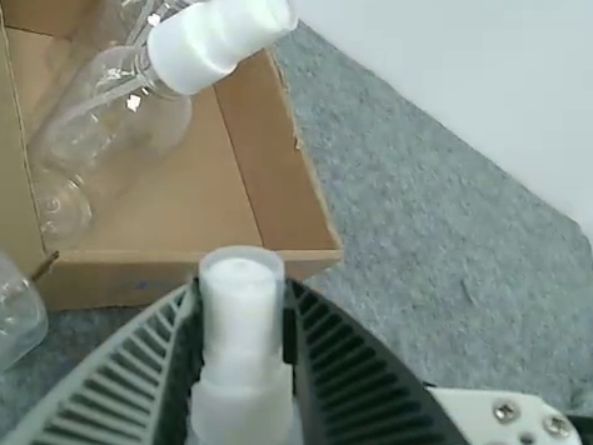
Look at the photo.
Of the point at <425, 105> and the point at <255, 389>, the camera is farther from the point at <425, 105>.
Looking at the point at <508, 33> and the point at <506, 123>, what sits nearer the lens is the point at <508, 33>.
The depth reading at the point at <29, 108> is 0.267 metres.
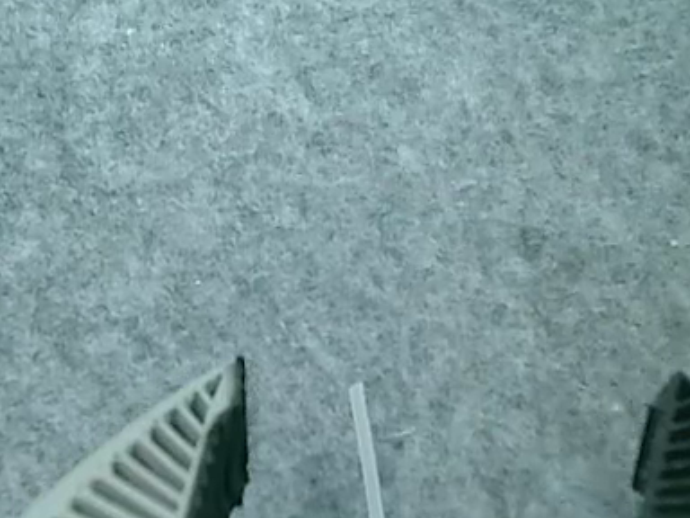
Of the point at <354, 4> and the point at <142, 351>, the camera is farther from the point at <354, 4>.
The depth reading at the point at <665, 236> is 0.192 metres.
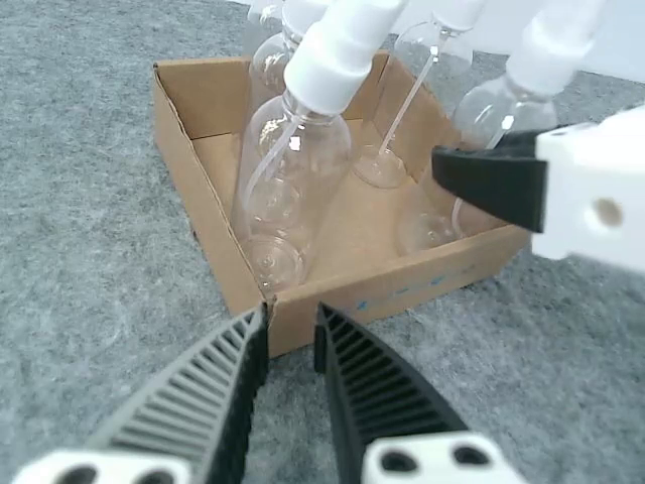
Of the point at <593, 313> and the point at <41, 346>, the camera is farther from the point at <593, 313>.
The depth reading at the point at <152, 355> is 0.186 metres.
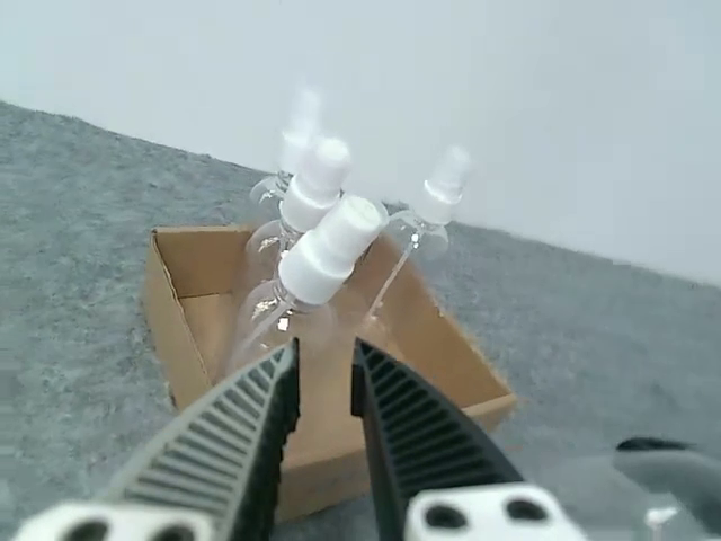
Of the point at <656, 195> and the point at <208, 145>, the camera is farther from the point at <656, 195>.
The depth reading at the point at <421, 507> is 0.074 metres.
